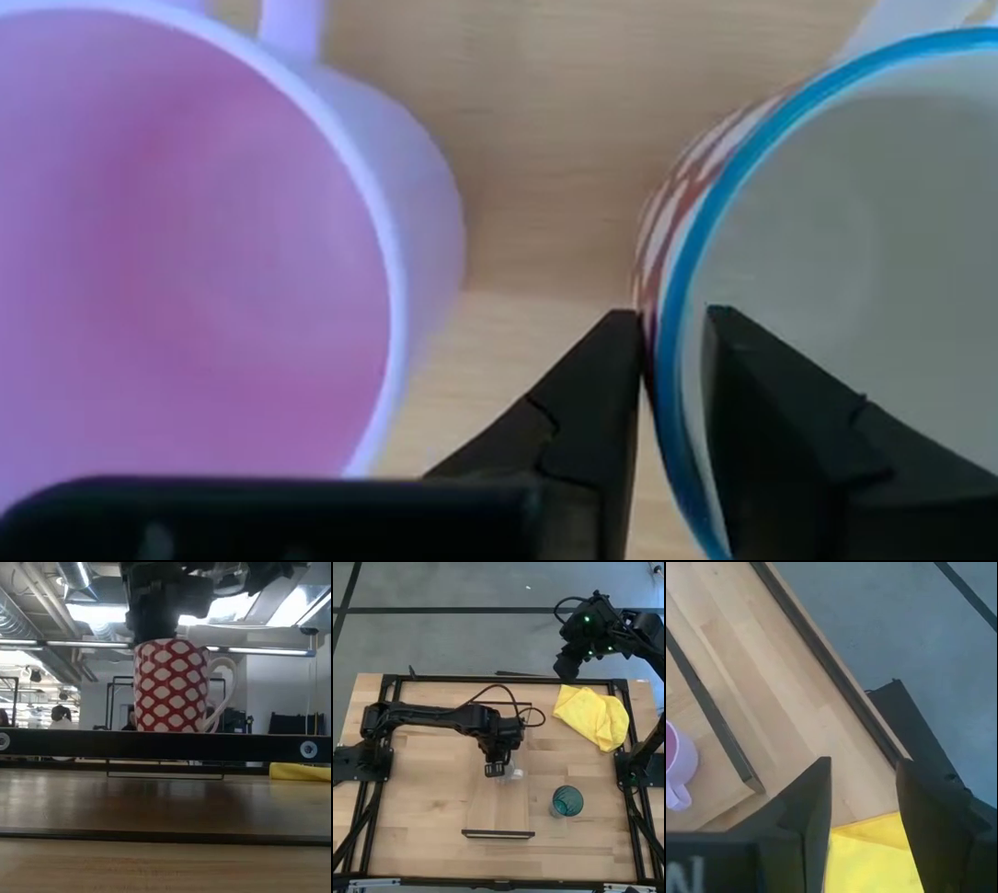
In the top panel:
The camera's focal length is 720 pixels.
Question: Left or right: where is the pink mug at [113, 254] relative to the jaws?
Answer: Left

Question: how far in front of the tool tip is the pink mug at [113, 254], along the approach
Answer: Around 3.8 centimeters

